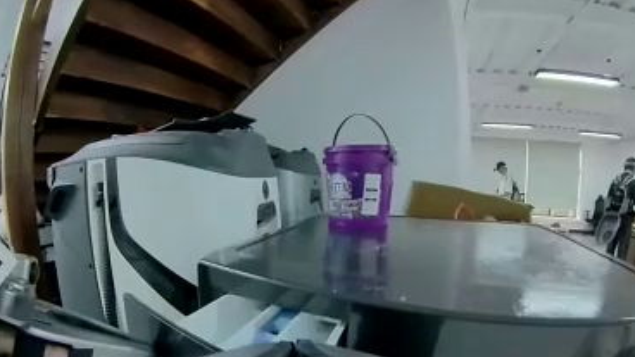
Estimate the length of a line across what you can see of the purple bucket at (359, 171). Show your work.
Physical span ≈ 14.2 cm
Opposite edges: (326, 171), (393, 176)
Span in the image = √((393 − 326)² + (176 − 171)²) = 67 px
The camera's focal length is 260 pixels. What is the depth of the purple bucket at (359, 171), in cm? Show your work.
Depth = focal length × physical span ÷ span in the image = 260 × 14.2 ÷ 67 = 55.1 cm
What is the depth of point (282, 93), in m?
1.71
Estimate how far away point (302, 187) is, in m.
1.29
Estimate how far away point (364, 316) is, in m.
0.22
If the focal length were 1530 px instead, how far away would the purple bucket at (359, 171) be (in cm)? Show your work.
Depth = focal length × physical span ÷ span in the image = 1530 × 14.2 ÷ 67 = 324.3 cm
